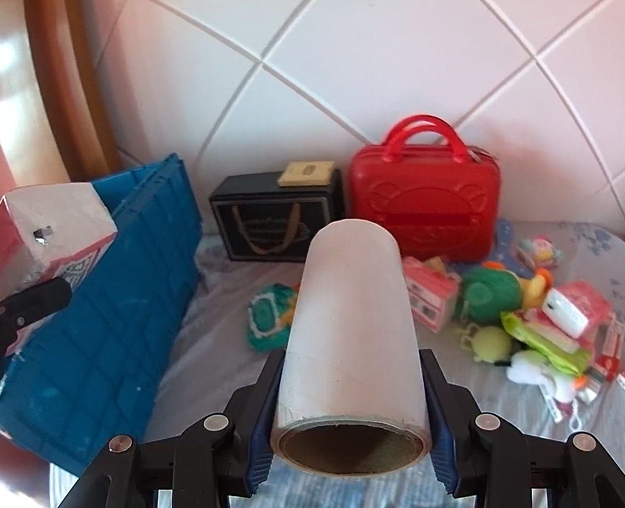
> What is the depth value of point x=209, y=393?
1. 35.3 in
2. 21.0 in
2.
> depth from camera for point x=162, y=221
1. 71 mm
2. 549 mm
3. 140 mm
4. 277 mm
2.
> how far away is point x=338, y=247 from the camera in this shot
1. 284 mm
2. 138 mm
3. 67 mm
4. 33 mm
2.
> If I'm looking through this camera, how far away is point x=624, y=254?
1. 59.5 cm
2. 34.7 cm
1.
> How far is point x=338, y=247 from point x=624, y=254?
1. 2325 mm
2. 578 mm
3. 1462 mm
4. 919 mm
4.
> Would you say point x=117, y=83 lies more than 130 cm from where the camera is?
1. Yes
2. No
2.
